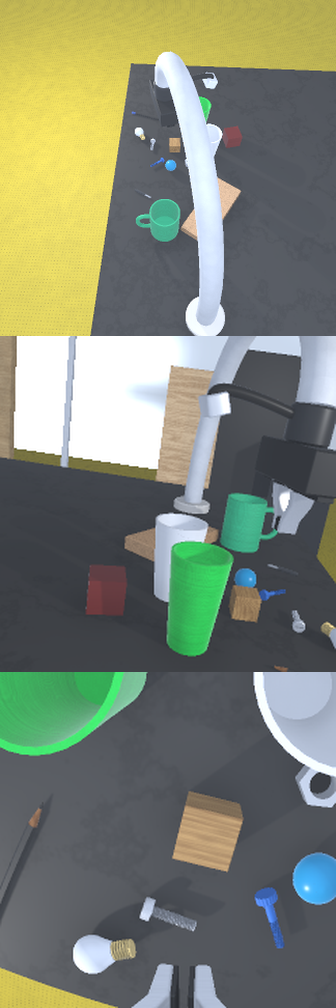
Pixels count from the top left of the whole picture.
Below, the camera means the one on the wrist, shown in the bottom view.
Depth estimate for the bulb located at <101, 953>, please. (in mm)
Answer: Roughly 274 millimetres from the viewpoint.
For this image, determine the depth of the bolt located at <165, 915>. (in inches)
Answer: The depth is 10.7 inches.
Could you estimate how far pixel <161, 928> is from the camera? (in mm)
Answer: About 288 millimetres.
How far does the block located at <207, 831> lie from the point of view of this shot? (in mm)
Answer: 226 millimetres from the camera.
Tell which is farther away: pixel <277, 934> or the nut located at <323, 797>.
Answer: Pixel <277, 934> is the more distant one.
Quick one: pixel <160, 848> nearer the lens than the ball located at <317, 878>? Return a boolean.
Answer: False
